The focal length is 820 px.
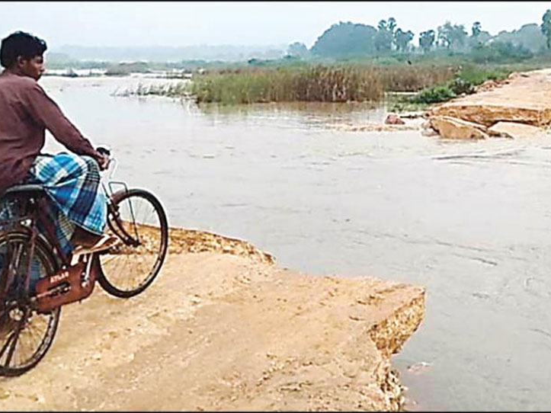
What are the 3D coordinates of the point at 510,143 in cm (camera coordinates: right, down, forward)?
(462, -124, 1607)

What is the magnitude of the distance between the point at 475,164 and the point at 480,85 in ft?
64.5

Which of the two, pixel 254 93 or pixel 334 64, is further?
pixel 334 64

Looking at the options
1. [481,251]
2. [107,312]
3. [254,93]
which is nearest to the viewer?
[107,312]

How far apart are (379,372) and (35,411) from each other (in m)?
2.06

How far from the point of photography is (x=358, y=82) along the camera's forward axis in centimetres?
2820

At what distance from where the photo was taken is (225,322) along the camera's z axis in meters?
4.78

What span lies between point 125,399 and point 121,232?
5.65 ft

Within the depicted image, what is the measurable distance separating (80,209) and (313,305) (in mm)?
1542

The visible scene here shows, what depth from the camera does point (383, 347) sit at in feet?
15.6

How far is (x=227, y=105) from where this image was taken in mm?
27460

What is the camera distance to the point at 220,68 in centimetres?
4413

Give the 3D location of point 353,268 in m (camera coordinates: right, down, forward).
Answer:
(0.69, 0.54, 7.14)

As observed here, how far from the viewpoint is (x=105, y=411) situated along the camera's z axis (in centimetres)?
302

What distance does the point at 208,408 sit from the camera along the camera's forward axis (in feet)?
10.9

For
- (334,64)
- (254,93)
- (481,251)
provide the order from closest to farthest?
(481,251) → (254,93) → (334,64)

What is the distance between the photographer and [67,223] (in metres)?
4.52

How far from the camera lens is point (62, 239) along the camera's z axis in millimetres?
4519

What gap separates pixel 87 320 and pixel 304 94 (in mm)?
23371

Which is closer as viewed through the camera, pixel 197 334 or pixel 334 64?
pixel 197 334

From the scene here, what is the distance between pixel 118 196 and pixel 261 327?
1277 millimetres

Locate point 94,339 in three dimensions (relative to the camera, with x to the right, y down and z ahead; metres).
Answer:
(-0.99, 0.72, 4.47)

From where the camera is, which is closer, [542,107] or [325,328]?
[325,328]
